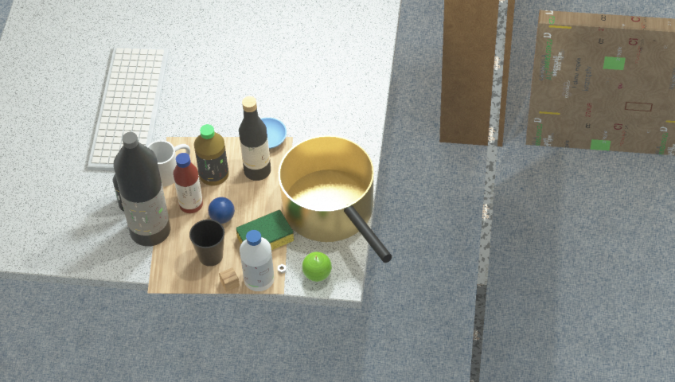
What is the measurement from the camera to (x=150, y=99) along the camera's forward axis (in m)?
3.46

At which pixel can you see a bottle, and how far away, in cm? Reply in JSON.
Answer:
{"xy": [187, 185], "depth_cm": 320.4}

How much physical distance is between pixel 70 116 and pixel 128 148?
1.608 feet

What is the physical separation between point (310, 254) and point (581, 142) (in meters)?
1.44

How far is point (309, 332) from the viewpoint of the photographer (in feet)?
13.23

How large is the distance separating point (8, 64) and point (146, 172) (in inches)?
27.11

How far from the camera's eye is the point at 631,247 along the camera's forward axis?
4.16 m

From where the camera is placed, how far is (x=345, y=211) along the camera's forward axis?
313.7cm

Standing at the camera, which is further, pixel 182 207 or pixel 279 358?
pixel 279 358

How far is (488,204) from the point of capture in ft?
10.27

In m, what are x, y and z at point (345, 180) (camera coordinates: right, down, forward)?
(0.018, -0.023, 3.319)

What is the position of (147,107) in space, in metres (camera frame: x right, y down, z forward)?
(-0.428, -0.188, 3.446)

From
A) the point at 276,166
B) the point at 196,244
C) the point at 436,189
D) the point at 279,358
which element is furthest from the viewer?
the point at 436,189

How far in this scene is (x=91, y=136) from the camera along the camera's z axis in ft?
11.23

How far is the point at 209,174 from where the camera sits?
329.5 cm

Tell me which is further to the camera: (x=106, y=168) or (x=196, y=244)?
(x=106, y=168)

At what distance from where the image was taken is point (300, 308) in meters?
4.08

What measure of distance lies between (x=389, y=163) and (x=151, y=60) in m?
1.04
